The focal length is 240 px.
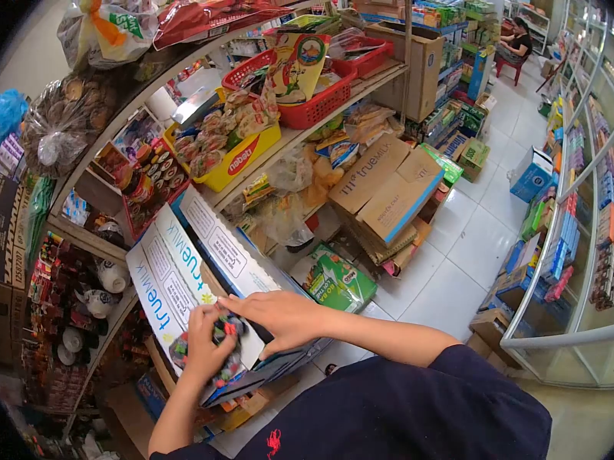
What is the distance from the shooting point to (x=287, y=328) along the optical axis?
0.282m

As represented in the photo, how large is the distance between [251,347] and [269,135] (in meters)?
0.539

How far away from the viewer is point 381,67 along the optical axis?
2.345 ft

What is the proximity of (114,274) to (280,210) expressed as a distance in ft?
2.193

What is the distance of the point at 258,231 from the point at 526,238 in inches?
56.64

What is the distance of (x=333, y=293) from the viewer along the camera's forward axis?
1.108 metres

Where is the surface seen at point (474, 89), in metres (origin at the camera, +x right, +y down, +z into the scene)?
(1.138, -0.980, 1.100)

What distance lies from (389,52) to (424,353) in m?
1.016

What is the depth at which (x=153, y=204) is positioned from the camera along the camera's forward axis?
57.6 cm

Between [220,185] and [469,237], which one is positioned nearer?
[220,185]

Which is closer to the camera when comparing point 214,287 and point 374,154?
point 214,287

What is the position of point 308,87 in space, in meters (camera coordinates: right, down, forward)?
(-0.001, -0.390, 0.562)

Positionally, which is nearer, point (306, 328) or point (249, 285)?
point (306, 328)

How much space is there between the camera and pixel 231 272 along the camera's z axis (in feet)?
1.305

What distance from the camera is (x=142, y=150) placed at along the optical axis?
2.072 ft

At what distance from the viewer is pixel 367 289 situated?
1.089m

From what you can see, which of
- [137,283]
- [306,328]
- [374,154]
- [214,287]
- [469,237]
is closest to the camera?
[306,328]

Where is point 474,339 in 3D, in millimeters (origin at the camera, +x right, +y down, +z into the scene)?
(923, 615, 961)

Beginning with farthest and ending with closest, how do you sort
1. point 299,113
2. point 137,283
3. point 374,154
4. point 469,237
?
point 469,237
point 374,154
point 299,113
point 137,283

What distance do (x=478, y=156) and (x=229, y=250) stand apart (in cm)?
157.4

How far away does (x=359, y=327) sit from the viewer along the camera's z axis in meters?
0.290

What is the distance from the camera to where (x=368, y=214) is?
2.823ft

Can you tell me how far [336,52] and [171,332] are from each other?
1.083 meters
